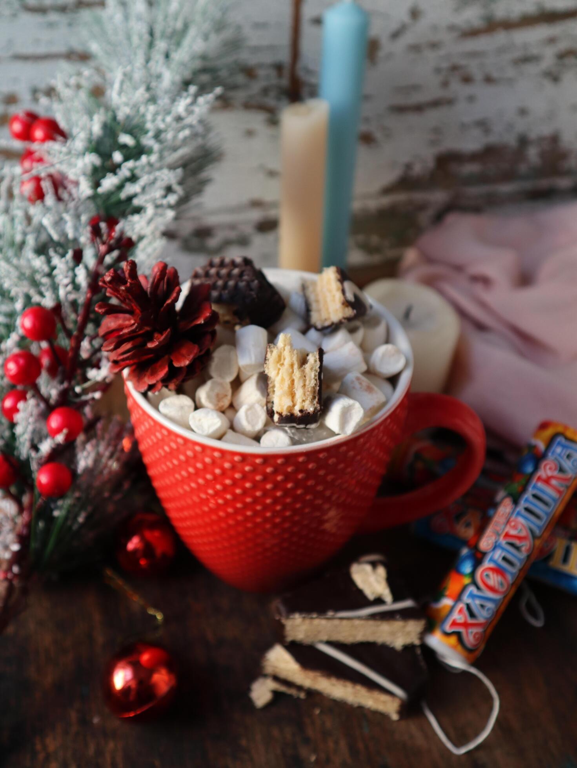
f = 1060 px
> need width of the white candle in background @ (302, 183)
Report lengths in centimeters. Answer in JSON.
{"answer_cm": 1.9}
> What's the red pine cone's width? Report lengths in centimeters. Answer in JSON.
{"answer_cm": 3.8}
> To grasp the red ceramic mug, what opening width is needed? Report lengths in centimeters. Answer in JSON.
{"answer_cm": 10.9}
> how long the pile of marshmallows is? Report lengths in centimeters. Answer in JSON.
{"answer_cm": 8.1}
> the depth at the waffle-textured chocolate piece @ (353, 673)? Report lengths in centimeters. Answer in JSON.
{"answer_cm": 36.5}
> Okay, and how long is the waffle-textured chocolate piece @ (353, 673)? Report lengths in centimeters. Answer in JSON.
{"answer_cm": 5.7}
